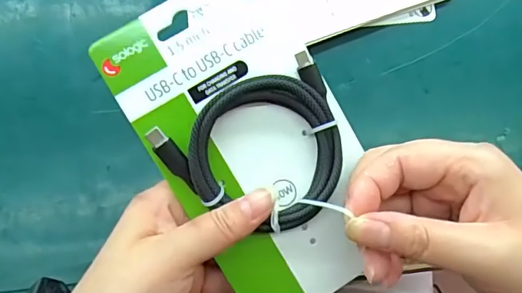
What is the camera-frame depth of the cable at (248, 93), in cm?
24.5
